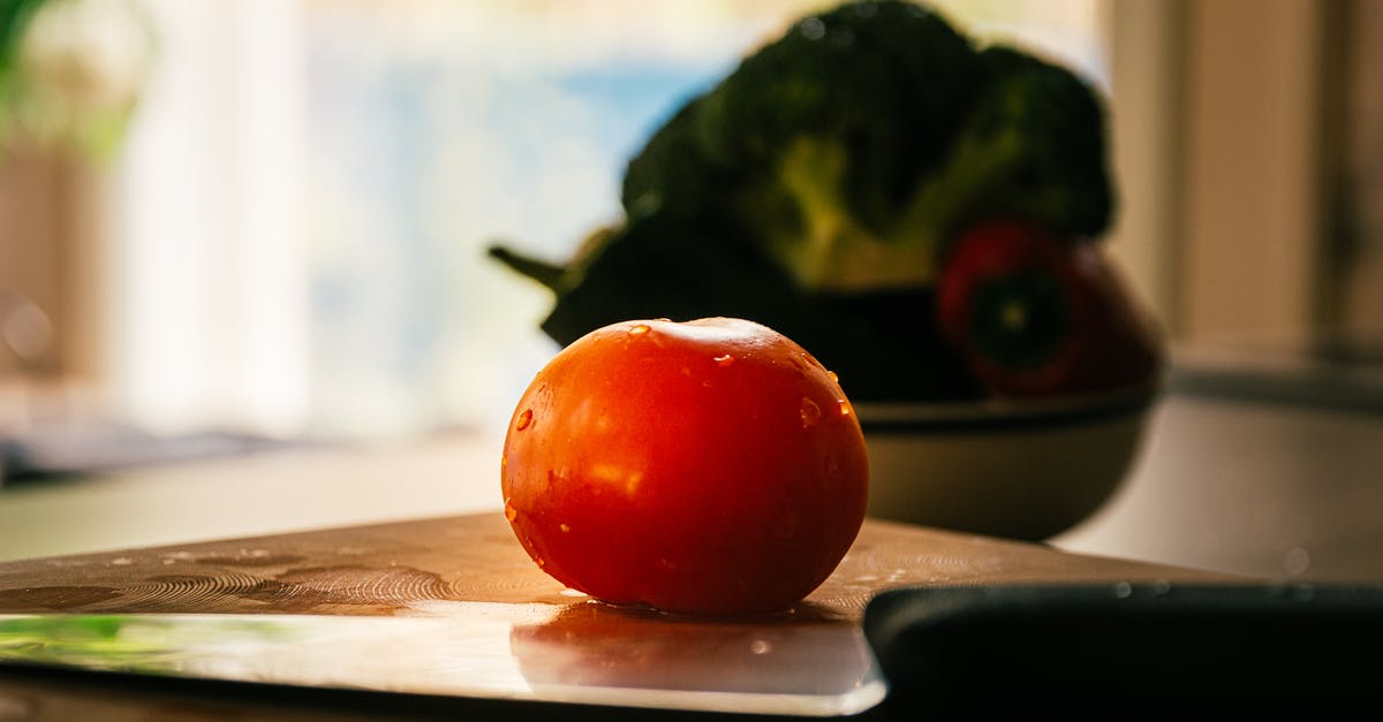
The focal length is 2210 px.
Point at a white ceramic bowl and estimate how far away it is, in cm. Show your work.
Location: (1002, 461)
Edges: (871, 475), (1136, 447)
Apparent size = √((1136 − 871)² + (475 − 447)²) = 266 px
Real size ≈ 7.5 cm
Depth = focal length × real size / apparent size = 2210 × 7.5 / 266 = 62.3 cm
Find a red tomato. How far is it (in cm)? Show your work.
Location: (686, 468)
Edges: (506, 454), (866, 481)
Apparent size = √((866 − 506)² + (481 − 454)²) = 361 px
Real size ≈ 7.2 cm
Depth = focal length × real size / apparent size = 2210 × 7.2 / 361 = 44.1 cm
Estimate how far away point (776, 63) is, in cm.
69.2
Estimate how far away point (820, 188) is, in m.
0.69
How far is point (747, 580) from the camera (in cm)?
44.2
